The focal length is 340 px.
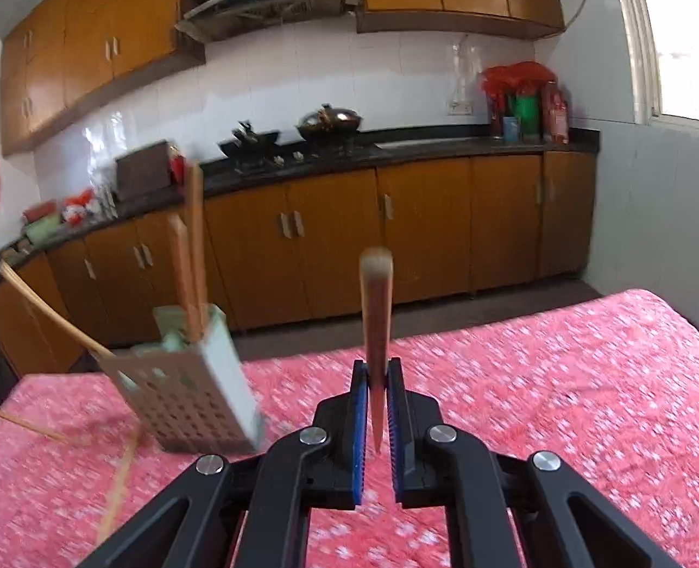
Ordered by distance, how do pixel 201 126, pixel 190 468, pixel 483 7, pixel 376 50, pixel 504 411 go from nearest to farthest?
pixel 190 468
pixel 504 411
pixel 483 7
pixel 376 50
pixel 201 126

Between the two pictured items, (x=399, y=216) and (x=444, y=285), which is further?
(x=444, y=285)

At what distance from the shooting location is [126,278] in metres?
1.434

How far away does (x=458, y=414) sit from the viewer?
0.312m

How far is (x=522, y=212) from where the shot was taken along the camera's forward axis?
141.1 cm

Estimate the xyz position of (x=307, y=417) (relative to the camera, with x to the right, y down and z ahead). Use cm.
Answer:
(-4.7, 14.3, 34.0)

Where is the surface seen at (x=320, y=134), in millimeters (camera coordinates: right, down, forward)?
(-141, -683, 1428)

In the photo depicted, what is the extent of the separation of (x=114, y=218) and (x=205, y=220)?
0.521 m

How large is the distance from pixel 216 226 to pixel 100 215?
0.890m

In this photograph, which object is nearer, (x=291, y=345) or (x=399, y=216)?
(x=399, y=216)

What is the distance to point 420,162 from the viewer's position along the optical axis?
1305mm

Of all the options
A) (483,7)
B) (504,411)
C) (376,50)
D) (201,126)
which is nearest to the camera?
(504,411)

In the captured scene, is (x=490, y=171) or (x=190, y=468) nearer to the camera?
(x=190, y=468)

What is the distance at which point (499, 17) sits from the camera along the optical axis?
1.165 metres

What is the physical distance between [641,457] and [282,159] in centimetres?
158.2

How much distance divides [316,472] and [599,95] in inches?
75.12

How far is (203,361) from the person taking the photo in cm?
23.9

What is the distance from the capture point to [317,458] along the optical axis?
7.4cm

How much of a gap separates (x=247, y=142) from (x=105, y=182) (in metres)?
1.143

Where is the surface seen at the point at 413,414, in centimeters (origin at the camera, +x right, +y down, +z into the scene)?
(1.7, 3.7, 8.8)

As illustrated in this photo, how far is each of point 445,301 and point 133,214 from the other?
1.593 metres

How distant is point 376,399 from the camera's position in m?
0.122

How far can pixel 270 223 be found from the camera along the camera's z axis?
1382 mm
